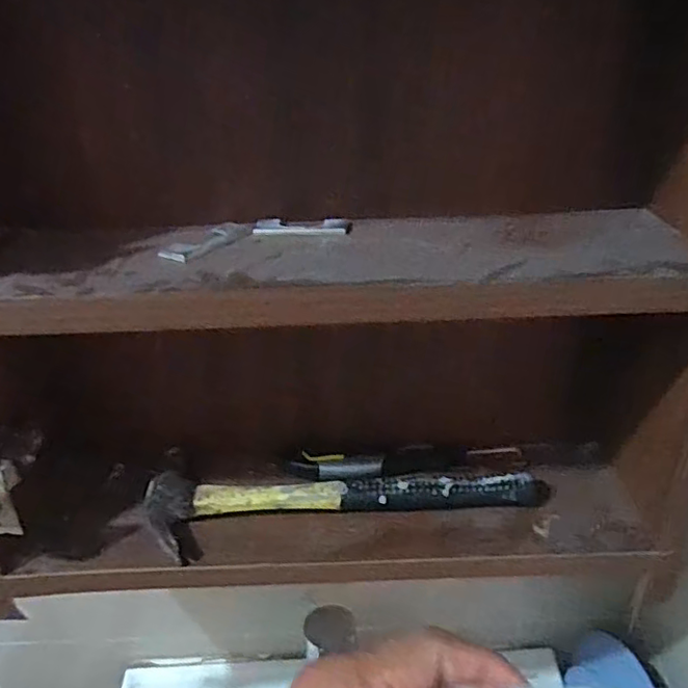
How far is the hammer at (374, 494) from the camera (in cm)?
47.7
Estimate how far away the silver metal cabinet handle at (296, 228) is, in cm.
42.7
